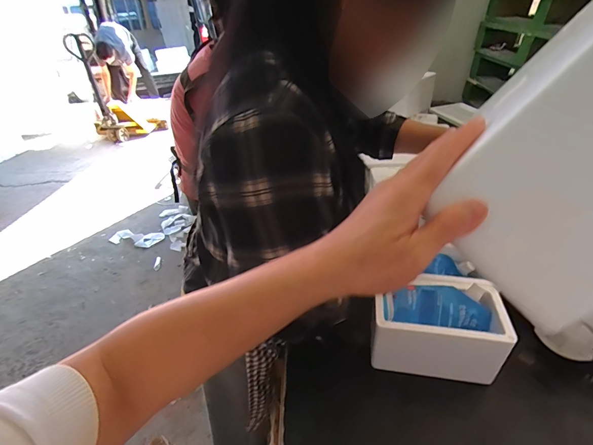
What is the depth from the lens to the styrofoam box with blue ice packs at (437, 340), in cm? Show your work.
Opposite edges: (372, 335), (517, 335)
Physical span parallel to the image plane ~ 28.1 cm
Apparent span = 517 - 372 = 145 px
Focal length ~ 320 px
Depth = focal length * physical span / apparent span = 320 * 28.1 / 145 = 62.0 cm
